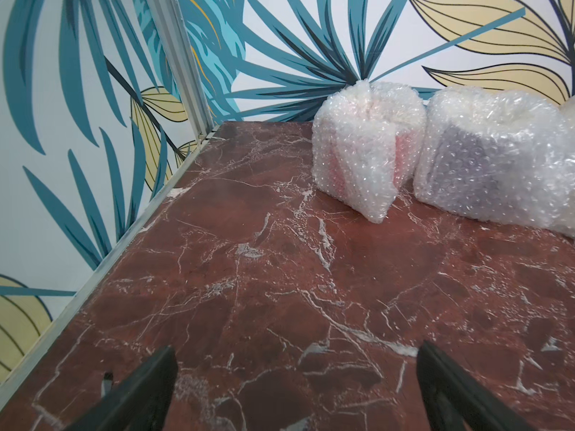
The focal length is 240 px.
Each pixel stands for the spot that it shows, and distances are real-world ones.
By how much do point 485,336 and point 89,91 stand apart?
475mm

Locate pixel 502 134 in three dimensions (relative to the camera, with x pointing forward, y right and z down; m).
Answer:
(0.196, 0.181, -0.064)

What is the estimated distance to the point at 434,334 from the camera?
7.45 inches

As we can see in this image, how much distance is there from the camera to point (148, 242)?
283 mm

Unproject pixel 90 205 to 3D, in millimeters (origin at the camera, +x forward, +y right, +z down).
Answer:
(311, -247, -12)

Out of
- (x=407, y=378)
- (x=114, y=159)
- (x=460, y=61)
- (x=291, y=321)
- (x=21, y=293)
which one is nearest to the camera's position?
(x=407, y=378)

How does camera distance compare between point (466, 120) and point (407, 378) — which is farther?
point (466, 120)

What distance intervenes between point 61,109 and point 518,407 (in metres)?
0.478

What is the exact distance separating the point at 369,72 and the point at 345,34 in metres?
0.067

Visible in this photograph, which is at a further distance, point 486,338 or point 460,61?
point 460,61

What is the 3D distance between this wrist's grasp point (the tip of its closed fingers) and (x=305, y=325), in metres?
0.115

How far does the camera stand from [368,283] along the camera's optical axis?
22.4 centimetres

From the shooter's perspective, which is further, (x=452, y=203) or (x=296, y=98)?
(x=296, y=98)

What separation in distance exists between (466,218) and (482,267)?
0.209 feet

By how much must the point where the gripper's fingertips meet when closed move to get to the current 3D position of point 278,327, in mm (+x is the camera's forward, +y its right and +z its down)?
(110, -10, 39)

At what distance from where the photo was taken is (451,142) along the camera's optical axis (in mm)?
227

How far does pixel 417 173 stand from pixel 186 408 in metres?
0.295

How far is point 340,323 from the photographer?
202mm

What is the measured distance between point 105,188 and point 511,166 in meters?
0.454

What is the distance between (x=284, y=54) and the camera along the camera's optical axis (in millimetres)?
410

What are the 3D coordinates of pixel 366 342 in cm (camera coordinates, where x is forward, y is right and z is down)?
(19.0, 6.3, 9.5)

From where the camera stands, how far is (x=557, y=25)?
0.322 meters

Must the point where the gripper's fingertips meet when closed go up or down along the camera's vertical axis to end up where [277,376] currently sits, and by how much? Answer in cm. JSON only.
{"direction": "down", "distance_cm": 6.3}

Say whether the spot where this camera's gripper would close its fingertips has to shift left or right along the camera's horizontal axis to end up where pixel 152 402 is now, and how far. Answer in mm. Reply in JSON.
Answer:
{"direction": "left", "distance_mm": 48}

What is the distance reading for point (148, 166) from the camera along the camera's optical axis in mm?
399

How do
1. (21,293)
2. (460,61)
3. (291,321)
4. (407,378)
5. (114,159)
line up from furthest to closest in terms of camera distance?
(460,61) > (114,159) > (21,293) > (291,321) > (407,378)

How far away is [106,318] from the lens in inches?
8.82
